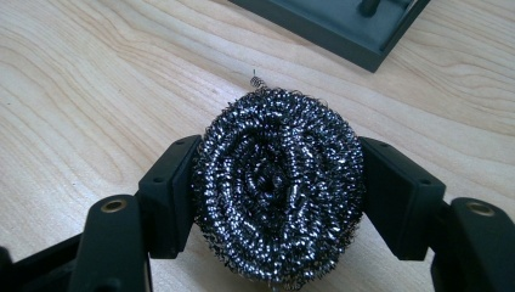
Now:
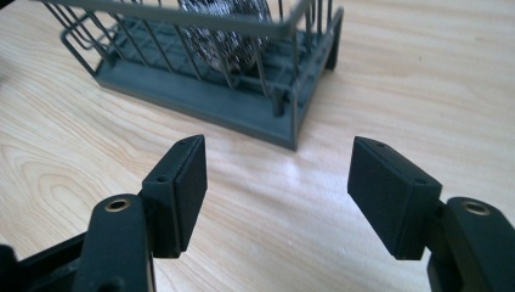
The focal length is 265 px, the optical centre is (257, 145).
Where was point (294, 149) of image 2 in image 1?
[373, 69]
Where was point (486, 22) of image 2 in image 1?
out of view
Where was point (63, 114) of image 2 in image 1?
out of view
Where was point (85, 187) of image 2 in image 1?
[47, 72]
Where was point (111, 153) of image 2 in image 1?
[90, 28]
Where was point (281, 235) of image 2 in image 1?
hidden
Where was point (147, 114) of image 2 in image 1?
out of view
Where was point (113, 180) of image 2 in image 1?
[95, 69]
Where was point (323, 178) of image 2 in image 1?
[410, 114]
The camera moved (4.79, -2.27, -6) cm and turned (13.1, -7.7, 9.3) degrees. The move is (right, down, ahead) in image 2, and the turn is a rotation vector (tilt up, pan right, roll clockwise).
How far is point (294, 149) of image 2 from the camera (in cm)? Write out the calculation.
Match in image 1: (373, 69)
Lens distortion: small
With the camera's turn undone = (373, 69) rotated by (-13.1, 7.7, -9.3) degrees = (402, 108)
Parallax in x = 402 - 294 = 108 px
Pixels from centre = 402 - 257 = 145 px
Depth = (focal length · move right - pixels from centre · move ahead) / parallax = (265 · 4.79 - 145 · (-6)) / 108 = (1269.35 - (-870)) / 108 = 2139.35 / 108 = 19.8 cm
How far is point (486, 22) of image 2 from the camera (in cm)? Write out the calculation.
Match in image 1: out of view, so can't triangulate
Estimated depth ≈ 23.8 cm
